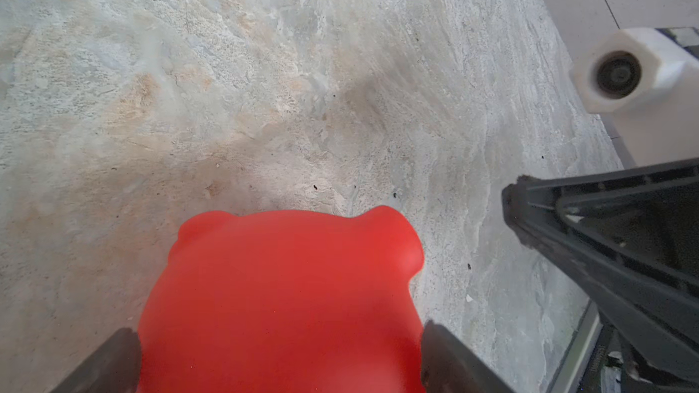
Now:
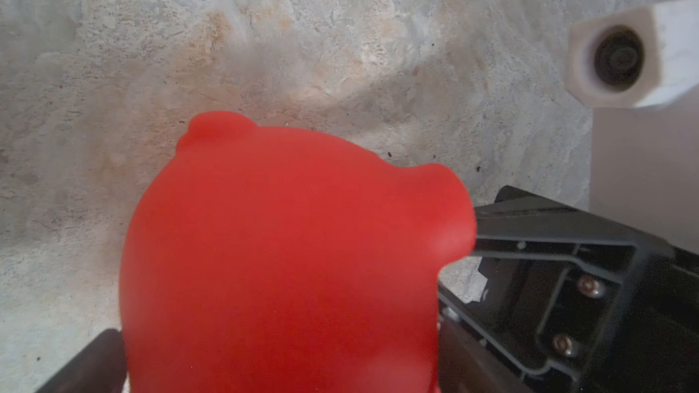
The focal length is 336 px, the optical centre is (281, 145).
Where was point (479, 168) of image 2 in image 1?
[395, 194]
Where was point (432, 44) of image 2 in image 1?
[333, 95]
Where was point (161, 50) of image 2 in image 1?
[91, 105]
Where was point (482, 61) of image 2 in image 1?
[376, 107]
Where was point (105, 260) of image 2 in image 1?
[24, 324]
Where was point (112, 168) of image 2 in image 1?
[37, 219]
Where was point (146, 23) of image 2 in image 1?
[77, 83]
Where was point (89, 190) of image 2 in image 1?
[10, 244]
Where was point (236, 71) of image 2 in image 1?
[165, 121]
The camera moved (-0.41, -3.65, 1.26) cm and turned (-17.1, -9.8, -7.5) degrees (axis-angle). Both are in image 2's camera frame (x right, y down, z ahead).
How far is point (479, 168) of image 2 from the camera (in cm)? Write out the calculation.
Same point in image 1: (395, 194)
Lens distortion: small
Without the rotation = (395, 194) rotated by (17.1, 9.8, 7.5) degrees = (462, 112)
Disparity in y = 112 − 168 = -56 px
Pixels from centre = 112 − 145 = -33 px
Depth = (focal length × move down − pixels from centre × move ahead) ÷ disparity = (336 × (-3.65) − (-33) × 1.26) ÷ (-56) = (-1226.4 − (-41.58)) ÷ (-56) = -1184.82 ÷ (-56) = 21.2 cm
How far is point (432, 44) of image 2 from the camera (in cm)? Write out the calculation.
Same point in image 1: (333, 95)
Lens distortion: small
Without the rotation = (333, 95) rotated by (17.1, 9.8, 7.5) degrees = (417, -8)
Disparity in y = -8 − 44 = -52 px
Pixels from centre = -8 − 145 = -153 px
Depth = (focal length × move down − pixels from centre × move ahead) ÷ disparity = (336 × (-3.65) − (-153) × 1.26) ÷ (-52) = (-1226.4 − (-192.78)) ÷ (-52) = -1033.62 ÷ (-52) = 19.9 cm
